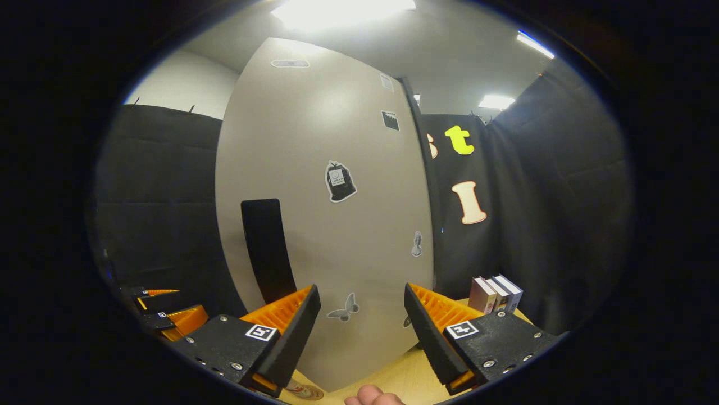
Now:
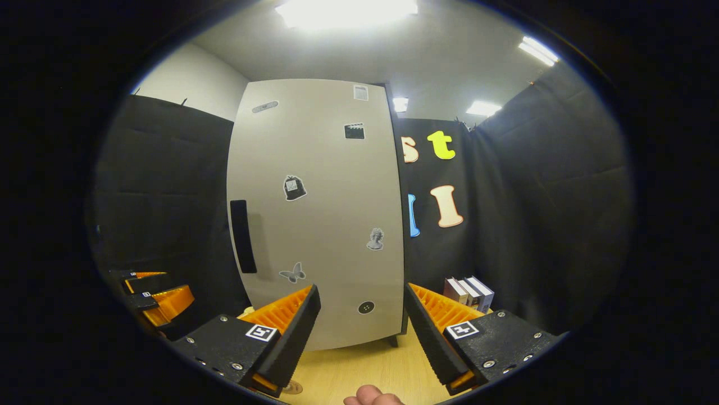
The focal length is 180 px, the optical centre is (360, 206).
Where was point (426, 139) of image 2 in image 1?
[444, 135]
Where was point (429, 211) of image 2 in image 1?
[452, 208]
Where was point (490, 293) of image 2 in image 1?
[518, 292]
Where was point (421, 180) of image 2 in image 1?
[441, 177]
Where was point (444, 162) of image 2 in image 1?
[463, 157]
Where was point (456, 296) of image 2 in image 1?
[485, 295]
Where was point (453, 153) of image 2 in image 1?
[471, 148]
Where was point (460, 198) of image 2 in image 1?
[482, 194]
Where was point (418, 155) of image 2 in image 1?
[437, 151]
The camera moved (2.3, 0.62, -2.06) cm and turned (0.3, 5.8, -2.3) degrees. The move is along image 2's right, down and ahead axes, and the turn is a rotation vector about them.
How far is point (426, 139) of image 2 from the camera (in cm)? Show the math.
In image 1: (444, 135)
Lens distortion: too large to triangulate
Depth: about 113.2 cm
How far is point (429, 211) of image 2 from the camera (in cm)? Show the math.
In image 1: (452, 208)
Lens distortion: too large to triangulate
Depth: about 93.5 cm
